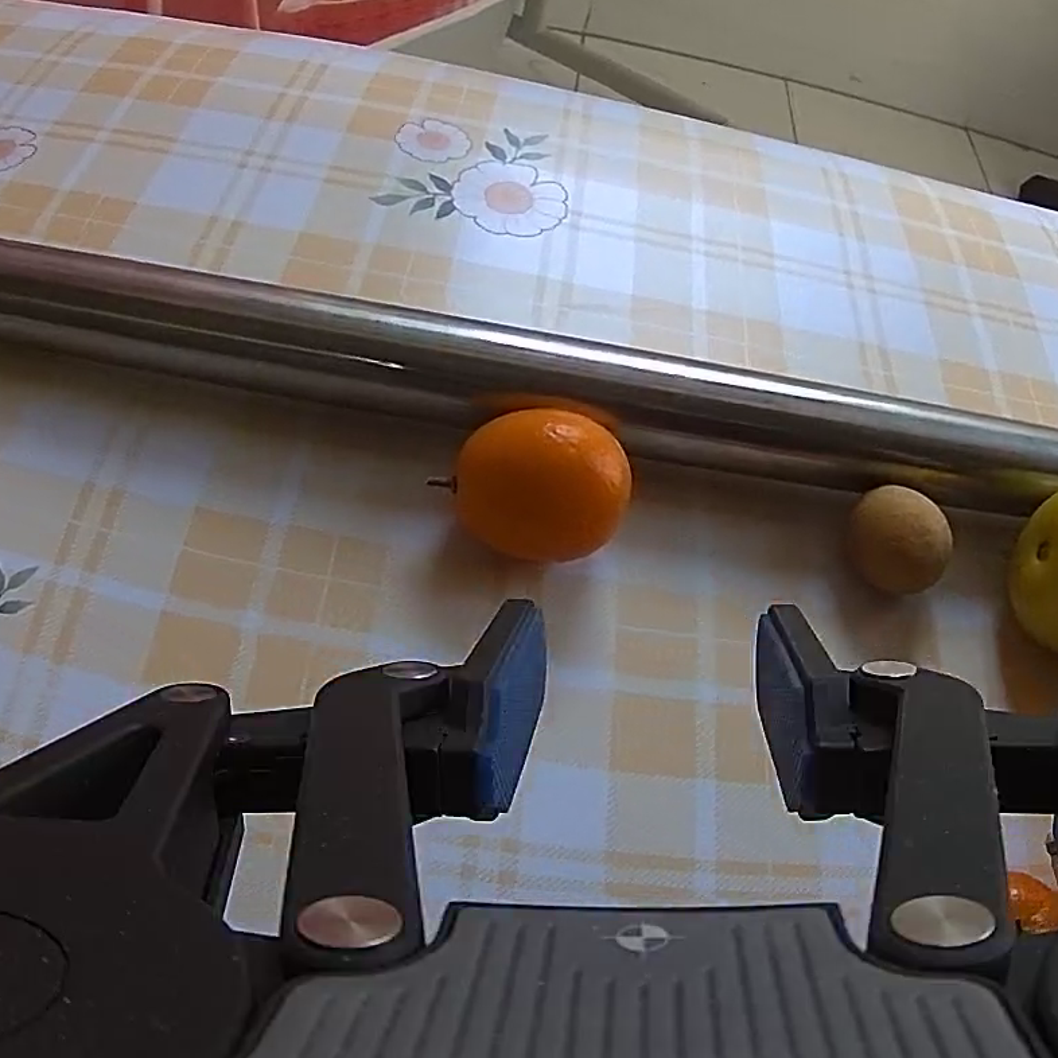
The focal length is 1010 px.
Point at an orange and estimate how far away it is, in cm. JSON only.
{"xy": [540, 477], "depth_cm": 22.2}
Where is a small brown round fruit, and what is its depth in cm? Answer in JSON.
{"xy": [899, 537], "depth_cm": 24.8}
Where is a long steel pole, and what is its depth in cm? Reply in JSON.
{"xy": [69, 300], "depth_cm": 22.7}
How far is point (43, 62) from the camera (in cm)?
32.4
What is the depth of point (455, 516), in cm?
24.2
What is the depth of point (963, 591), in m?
0.265
